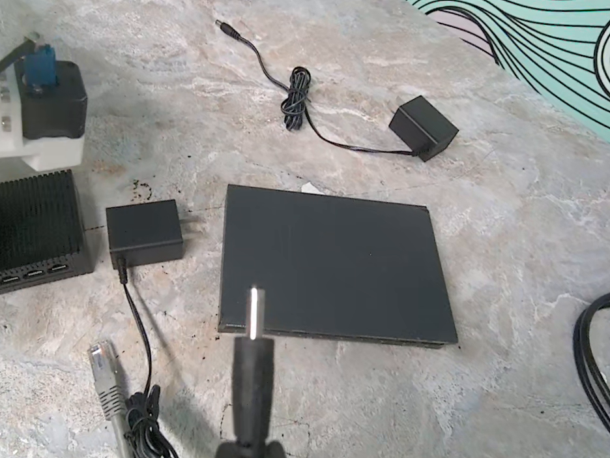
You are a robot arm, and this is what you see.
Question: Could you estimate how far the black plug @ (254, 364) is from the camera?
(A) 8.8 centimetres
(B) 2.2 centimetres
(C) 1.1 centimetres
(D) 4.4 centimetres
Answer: (A)

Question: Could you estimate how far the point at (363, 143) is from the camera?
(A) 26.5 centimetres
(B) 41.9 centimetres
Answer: (B)

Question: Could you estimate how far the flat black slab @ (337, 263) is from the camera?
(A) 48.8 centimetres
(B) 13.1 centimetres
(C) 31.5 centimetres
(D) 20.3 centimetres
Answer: (C)

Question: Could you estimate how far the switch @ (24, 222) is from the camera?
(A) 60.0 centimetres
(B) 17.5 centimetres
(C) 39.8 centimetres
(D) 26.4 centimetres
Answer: (D)

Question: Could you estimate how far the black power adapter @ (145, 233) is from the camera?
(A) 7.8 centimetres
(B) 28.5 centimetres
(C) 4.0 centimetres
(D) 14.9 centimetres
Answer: (B)

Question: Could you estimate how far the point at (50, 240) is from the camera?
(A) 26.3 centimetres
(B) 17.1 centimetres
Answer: (A)

